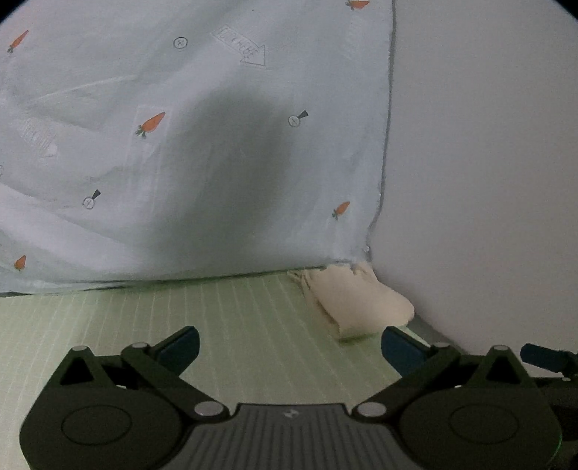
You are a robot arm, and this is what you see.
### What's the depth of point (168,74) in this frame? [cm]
about 44.8 cm

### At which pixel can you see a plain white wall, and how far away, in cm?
(493,161), 37.4 cm

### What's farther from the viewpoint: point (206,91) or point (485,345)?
point (206,91)

